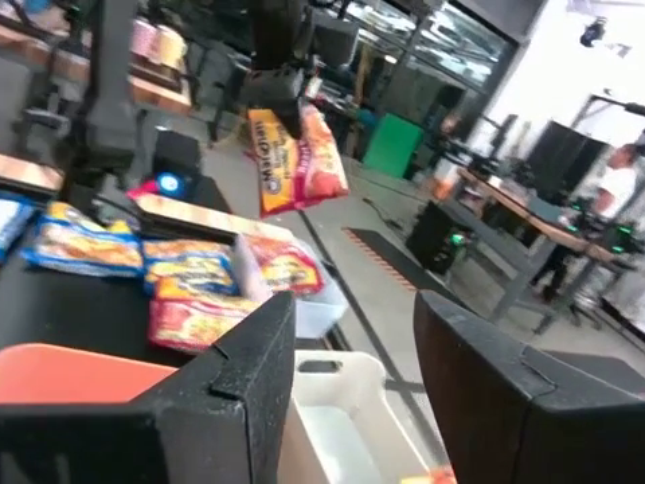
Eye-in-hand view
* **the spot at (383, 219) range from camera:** 4.33 m
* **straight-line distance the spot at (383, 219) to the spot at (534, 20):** 2.93 m
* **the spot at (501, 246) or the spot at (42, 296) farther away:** The spot at (501, 246)
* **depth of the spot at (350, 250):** 3.32 m
